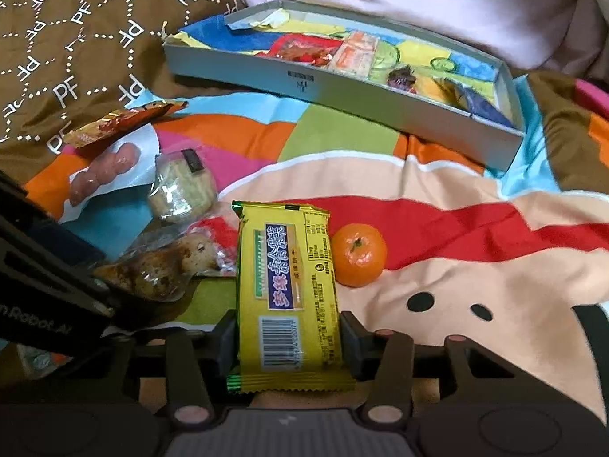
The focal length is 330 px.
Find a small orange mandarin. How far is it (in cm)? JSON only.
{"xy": [359, 252], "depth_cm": 17.9}
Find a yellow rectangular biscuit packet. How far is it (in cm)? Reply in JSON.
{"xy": [290, 281], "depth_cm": 14.5}
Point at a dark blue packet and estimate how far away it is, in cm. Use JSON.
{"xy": [482, 107], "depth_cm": 21.3}
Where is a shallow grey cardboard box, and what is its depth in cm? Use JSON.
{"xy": [330, 89], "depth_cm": 24.3}
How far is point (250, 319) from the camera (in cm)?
13.1
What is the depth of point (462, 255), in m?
0.178
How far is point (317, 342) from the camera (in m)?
0.130
